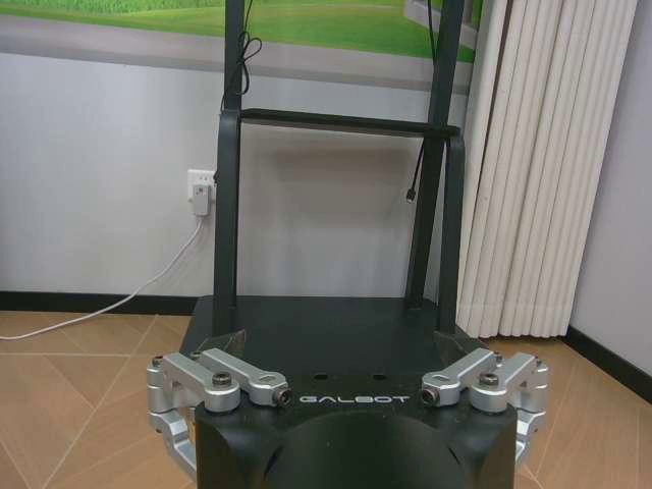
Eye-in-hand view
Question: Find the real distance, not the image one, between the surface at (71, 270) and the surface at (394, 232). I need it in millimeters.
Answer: 934

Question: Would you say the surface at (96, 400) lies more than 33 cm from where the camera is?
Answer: Yes.

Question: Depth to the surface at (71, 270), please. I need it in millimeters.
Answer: 1120

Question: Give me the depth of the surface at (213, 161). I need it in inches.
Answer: 42.6

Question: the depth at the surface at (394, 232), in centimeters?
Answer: 119.7

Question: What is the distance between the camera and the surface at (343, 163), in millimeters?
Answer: 1126

